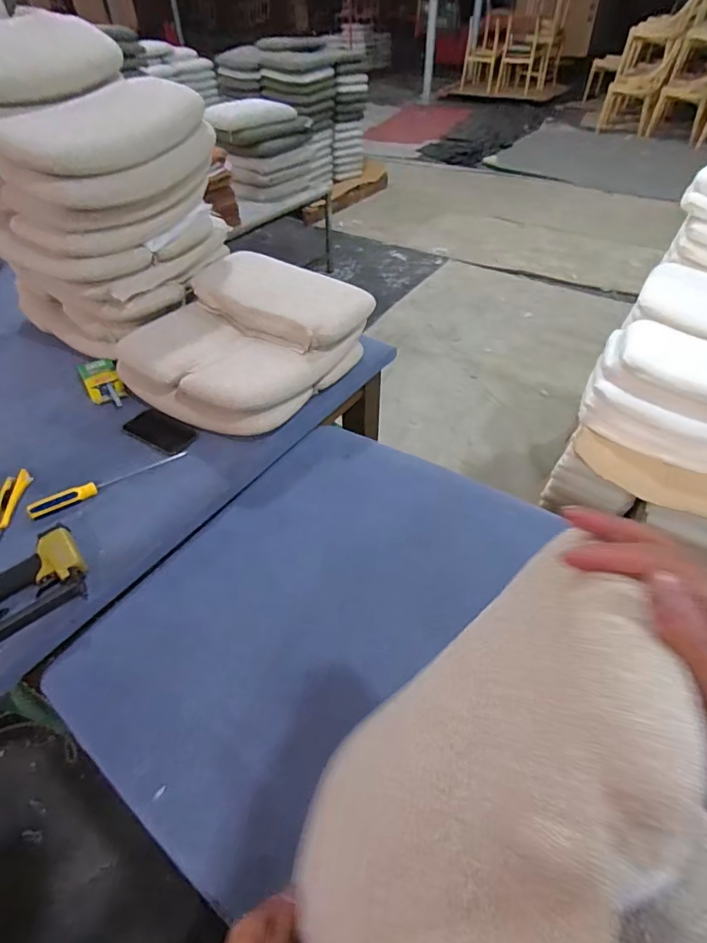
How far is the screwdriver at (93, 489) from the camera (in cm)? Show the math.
Edges: (27, 514), (187, 452)
Actual span across the line of sight ≈ 32.9 cm
Apparent span = sqrt((187 - 27)^2 + (514 - 452)^2) = 172 px
Focal length ≈ 490 px
Depth = focal length * actual span / apparent span = 490 * 32.9 / 172 = 93.7 cm
